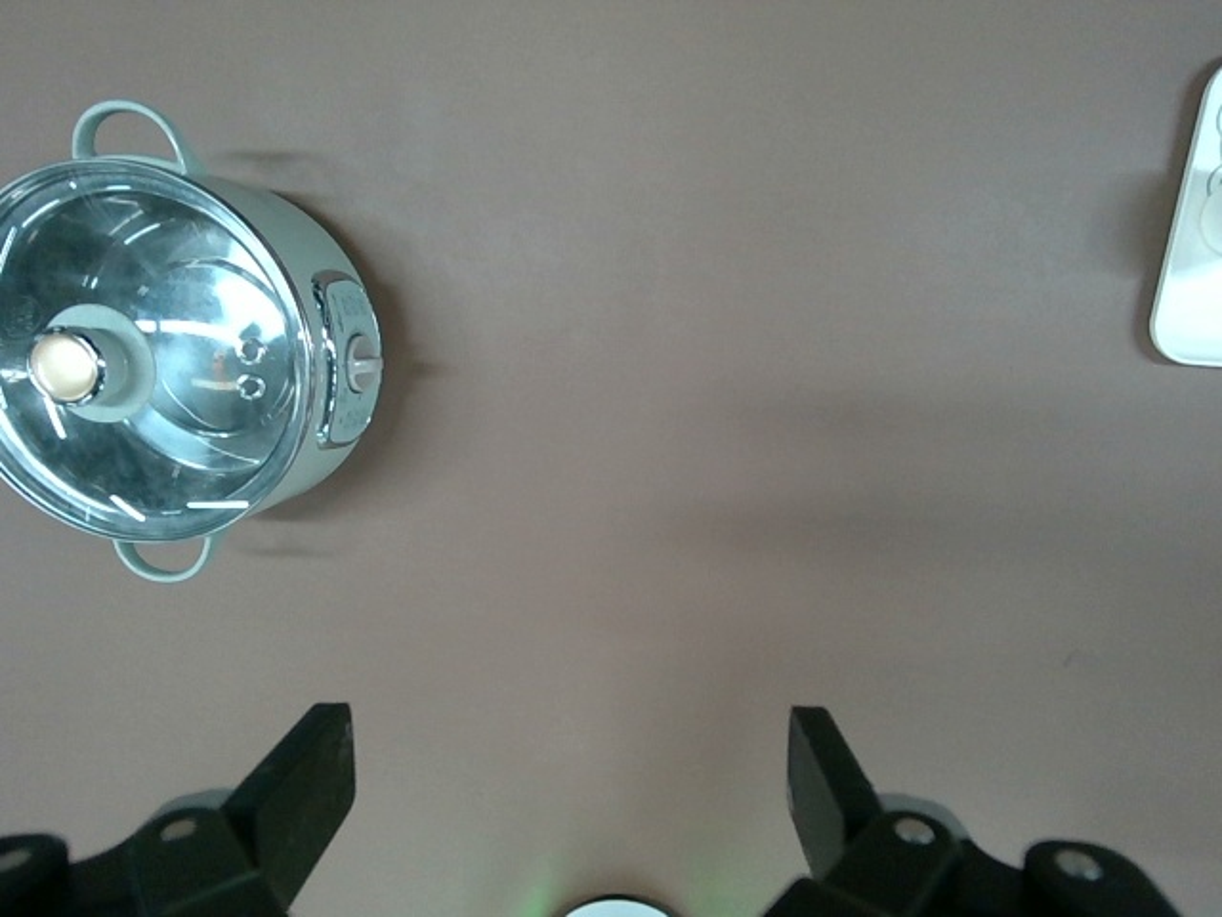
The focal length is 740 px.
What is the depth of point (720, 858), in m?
0.675
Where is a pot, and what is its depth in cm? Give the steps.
Location: (193, 344)
Opposite edges: (46, 511), (264, 191)
Size in pixels = √((264 − 46)² + (511 − 191)²) = 387 px
True size ≈ 25.7 cm
Distance from the camera = focal length × true size / size in pixels = 740 × 25.7 / 387 = 49.1 cm
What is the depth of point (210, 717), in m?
0.666
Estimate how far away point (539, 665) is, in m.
0.643
